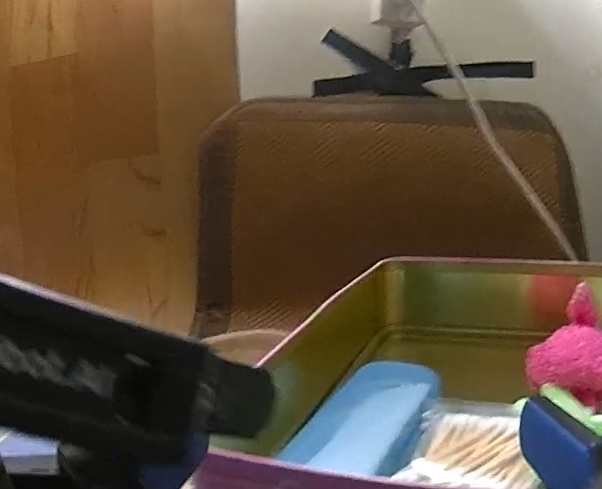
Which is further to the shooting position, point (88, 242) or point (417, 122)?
point (88, 242)

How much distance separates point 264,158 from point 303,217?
0.067 metres

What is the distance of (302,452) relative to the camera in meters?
0.242

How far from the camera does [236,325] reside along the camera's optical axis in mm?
532

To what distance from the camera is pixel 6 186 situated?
1.880 ft

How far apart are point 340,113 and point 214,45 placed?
0.147 m

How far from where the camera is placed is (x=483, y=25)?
53.3cm

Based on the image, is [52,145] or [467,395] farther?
[52,145]

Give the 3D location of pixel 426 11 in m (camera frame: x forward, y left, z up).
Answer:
(0.531, -0.122, 0.237)

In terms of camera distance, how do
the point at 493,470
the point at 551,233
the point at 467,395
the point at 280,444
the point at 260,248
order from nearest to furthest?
the point at 493,470
the point at 280,444
the point at 467,395
the point at 551,233
the point at 260,248

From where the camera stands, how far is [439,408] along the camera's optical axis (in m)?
0.263

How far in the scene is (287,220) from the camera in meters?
0.524

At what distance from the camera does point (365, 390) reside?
0.298m

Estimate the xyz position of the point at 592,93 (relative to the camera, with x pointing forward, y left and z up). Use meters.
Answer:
(0.535, -0.308, 0.167)

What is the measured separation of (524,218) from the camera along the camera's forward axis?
48.4 cm

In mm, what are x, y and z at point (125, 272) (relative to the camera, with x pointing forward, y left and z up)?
(578, 186, -28)

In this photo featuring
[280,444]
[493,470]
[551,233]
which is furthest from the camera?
[551,233]

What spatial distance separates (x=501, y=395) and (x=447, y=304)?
4.29 inches

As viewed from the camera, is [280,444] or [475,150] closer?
[280,444]

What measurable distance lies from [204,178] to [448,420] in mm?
377

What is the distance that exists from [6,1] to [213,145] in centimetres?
31.0

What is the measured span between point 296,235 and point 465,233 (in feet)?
0.507

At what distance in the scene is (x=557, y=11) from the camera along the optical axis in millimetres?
524
